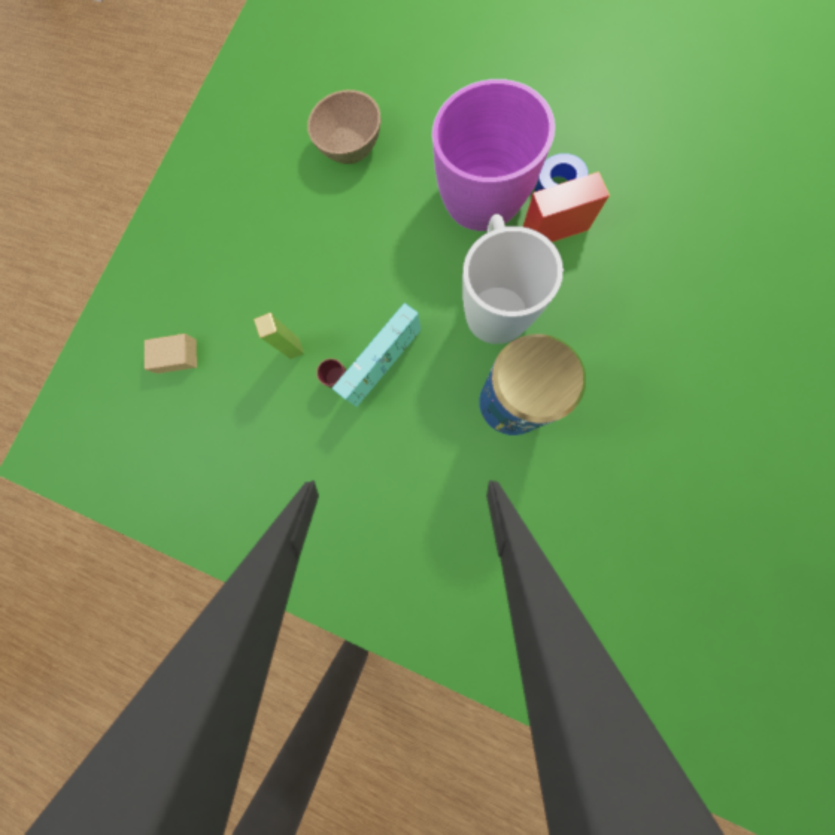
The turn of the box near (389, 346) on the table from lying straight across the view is 51 deg.
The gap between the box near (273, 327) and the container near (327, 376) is 38 mm.
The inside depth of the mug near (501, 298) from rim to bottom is 84 mm.
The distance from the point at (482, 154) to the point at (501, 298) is 189 mm.
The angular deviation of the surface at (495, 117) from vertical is 4 deg.
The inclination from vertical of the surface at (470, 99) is 2 deg.
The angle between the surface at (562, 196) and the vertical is 90 deg.
